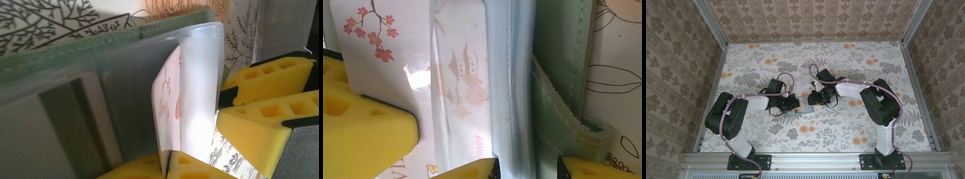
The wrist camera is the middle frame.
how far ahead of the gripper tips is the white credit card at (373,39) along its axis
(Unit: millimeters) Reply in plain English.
That'd be 26 millimeters.
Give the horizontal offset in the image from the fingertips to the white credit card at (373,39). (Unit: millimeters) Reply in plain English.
Probably 54 millimeters left.
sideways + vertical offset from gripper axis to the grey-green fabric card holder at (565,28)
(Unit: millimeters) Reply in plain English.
Shift 10 millimeters right and 44 millimeters up.
